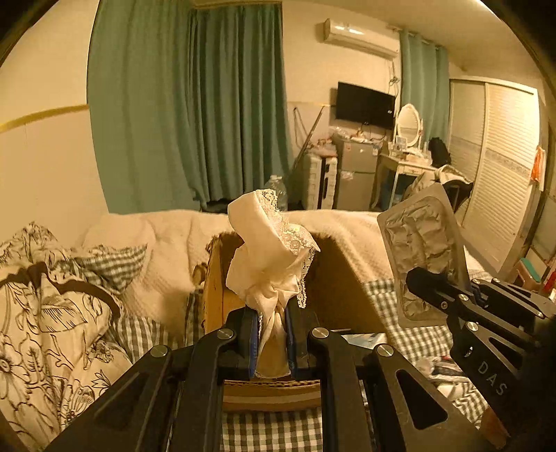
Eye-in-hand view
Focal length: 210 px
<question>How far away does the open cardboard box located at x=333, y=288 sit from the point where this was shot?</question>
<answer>About 0.386 metres from the camera.</answer>
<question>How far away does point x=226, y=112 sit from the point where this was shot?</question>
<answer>About 1.927 metres from the camera.</answer>
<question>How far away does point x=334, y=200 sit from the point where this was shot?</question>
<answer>About 2.105 metres from the camera.</answer>
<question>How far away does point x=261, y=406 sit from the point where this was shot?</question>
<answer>About 0.211 metres from the camera.</answer>
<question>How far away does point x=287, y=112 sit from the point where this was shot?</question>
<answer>About 1.938 metres from the camera.</answer>
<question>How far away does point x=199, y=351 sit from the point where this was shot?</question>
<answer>About 0.066 metres from the camera.</answer>
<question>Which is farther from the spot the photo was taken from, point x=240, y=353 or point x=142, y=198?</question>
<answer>Point x=142, y=198 is further away.</answer>
